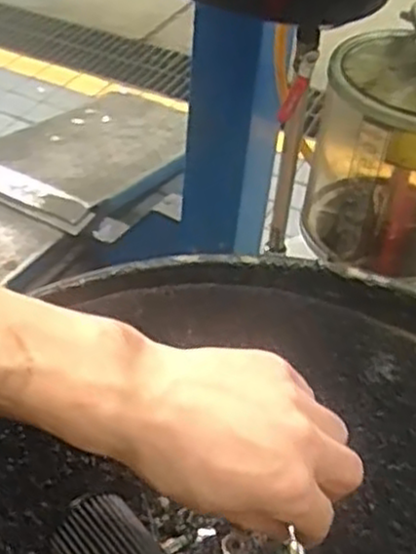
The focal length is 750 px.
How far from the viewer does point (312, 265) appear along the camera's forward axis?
1.694ft

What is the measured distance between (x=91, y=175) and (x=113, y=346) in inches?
80.14

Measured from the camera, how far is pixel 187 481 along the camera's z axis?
0.360m

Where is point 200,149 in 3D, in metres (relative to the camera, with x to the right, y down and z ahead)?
(-0.020, -0.315, 1.857)

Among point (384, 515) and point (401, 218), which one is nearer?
point (384, 515)

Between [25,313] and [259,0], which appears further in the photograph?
[259,0]

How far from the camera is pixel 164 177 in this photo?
2.452 meters

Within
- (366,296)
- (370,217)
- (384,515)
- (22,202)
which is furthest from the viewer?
(22,202)

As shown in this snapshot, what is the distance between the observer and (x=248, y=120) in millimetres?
1696

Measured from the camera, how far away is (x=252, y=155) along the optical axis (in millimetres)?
1728

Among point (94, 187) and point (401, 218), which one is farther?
point (94, 187)

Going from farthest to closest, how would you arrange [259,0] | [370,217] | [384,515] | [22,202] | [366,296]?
[22,202], [370,217], [259,0], [366,296], [384,515]

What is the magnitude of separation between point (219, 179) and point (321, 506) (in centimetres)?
148.3

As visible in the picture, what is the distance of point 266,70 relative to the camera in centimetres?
159.0

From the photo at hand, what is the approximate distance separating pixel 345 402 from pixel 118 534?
174 millimetres

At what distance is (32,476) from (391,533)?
218mm

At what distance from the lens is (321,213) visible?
3.649ft

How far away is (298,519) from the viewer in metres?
0.379

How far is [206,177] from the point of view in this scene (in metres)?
1.857

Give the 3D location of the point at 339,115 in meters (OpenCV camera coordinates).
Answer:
(0.190, -0.233, 1.091)

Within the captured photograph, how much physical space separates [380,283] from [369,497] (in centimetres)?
14.1

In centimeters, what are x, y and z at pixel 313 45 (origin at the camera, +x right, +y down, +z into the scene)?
(13.0, -28.5, 93.0)

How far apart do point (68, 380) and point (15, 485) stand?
5.21 inches
